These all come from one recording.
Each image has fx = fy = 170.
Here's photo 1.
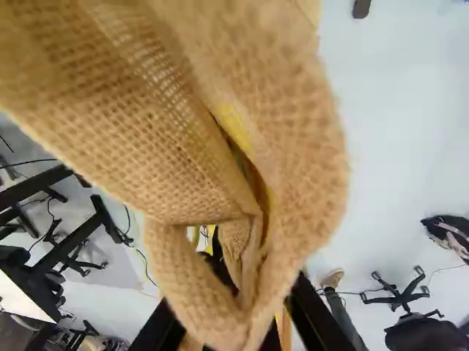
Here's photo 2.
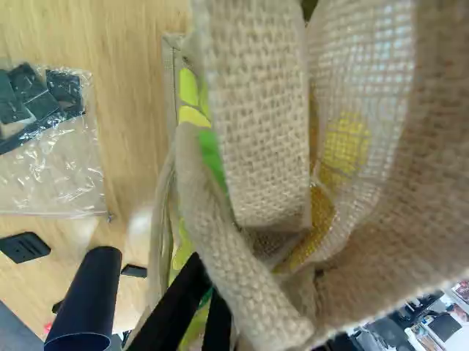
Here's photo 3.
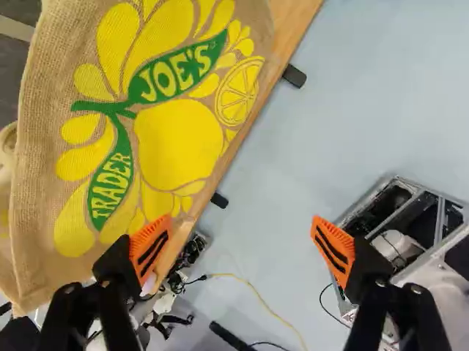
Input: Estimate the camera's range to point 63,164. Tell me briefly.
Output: That's 0.18 metres.
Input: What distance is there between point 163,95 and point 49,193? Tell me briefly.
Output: Around 0.17 metres, point to point.
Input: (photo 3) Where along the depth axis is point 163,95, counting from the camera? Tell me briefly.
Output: Approximately 0.23 metres.
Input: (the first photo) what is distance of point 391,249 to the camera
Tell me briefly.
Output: Looks like 1.54 metres.
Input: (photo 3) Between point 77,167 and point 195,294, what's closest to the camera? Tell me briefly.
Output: Should be point 77,167.
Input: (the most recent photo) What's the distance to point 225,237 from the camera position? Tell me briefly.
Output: Somewhere near 1.30 metres.
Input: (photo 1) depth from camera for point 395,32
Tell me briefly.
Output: Maybe 0.85 metres.
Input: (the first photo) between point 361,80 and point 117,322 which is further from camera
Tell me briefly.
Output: The farther one is point 117,322.
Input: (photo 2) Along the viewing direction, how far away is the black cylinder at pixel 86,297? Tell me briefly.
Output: 0.27 metres.
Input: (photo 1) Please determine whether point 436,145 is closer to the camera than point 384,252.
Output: Yep.
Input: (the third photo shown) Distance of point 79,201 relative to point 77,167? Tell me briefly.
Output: Close to 0.04 metres.
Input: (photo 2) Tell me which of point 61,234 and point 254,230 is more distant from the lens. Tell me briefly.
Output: Looks like point 61,234.
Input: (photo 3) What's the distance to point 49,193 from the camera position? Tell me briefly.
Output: Around 0.18 metres.
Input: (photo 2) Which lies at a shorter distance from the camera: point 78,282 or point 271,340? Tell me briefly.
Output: Point 271,340, by the look of it.
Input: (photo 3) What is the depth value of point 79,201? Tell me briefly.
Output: Estimated at 0.21 metres.
